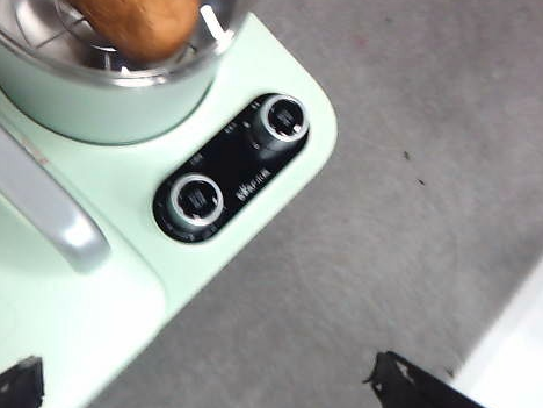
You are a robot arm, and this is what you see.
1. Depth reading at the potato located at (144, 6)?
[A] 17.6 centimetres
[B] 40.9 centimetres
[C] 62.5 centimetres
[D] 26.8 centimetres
[D]
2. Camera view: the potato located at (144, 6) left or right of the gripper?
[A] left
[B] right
[A]
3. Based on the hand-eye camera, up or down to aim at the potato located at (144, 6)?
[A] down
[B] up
[B]
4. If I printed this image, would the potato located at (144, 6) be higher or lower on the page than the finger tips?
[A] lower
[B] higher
[B]
